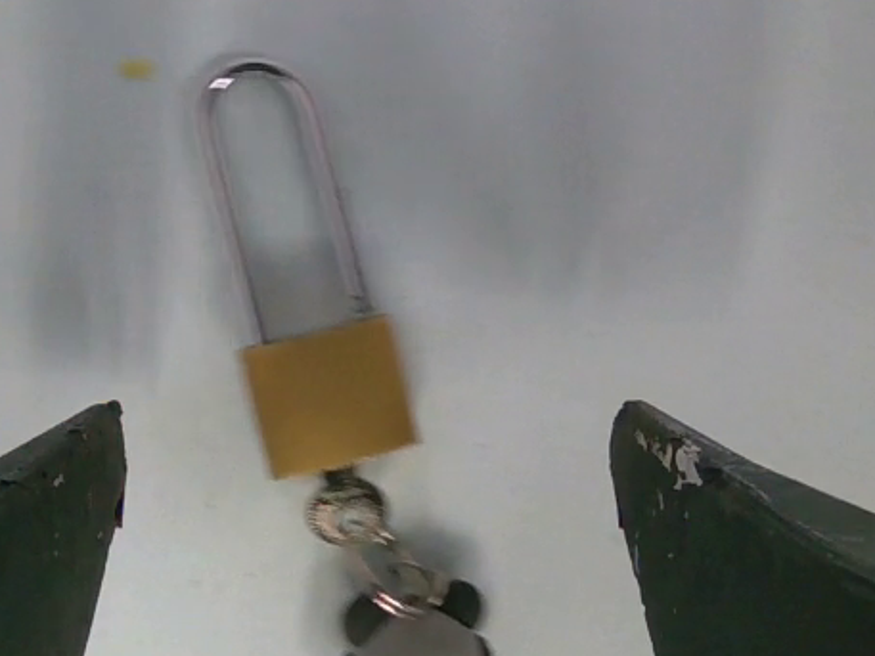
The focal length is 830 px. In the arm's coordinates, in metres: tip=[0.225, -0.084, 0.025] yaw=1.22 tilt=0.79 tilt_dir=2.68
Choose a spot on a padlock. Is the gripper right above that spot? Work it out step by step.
Padlock: pixel (326, 385)
Where the gripper would land: (360, 416)
Error right in the picture: about -0.007 m
Error up in the picture: about 0.007 m
Picture right, in the arm's axes = (cos(yaw), sin(yaw)) = (cos(1.22), sin(1.22)) = (0.344, 0.939)
Picture up, in the arm's axes = (-sin(yaw), cos(yaw)) = (-0.939, 0.344)
Move = error right * picture right + error up * picture up = -0.007 * (0.344, 0.939) + 0.007 * (-0.939, 0.344) = (-0.009, -0.004) m
Target = tip + move = (0.225, -0.084) + (-0.009, -0.004) = (0.216, -0.088) m
Distance to move = sqrt((-0.009)^2 + (-0.004)^2) = 0.010 m
Lined up (within 0.02 m)? 0.010 < 0.02, so yes
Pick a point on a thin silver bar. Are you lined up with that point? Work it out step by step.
Thin silver bar: pixel (242, 65)
Where the gripper would land: (360, 416)
Error right in the picture: about -0.022 m
Error up in the picture: about 0.069 m
Picture right, in the arm's axes = (cos(yaw), sin(yaw)) = (cos(1.22), sin(1.22)) = (0.344, 0.939)
Picture up, in the arm's axes = (-sin(yaw), cos(yaw)) = (-0.939, 0.344)
Move = error right * picture right + error up * picture up = -0.022 * (0.344, 0.939) + 0.069 * (-0.939, 0.344) = (-0.072, 0.003) m
Target = tip + move = (0.225, -0.084) + (-0.072, 0.003) = (0.153, -0.081) m
Distance to move = sqrt((-0.072)^2 + 0.003^2) = 0.072 m
Lined up (within 0.02 m)? 0.072 >= 0.02, so no
